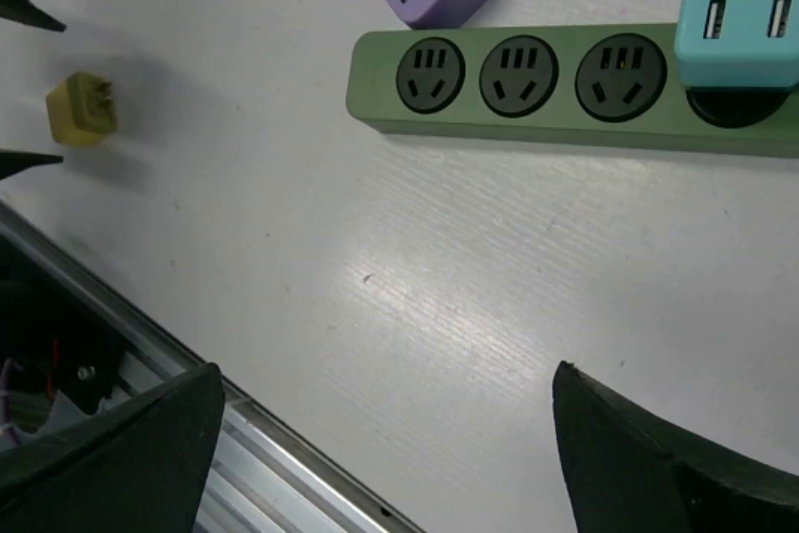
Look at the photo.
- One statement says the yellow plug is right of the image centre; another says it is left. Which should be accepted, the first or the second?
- The second
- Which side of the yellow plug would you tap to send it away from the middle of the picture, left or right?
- Right
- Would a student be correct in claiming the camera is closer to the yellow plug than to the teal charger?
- No
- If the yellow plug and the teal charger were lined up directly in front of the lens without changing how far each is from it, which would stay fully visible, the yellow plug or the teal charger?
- The teal charger
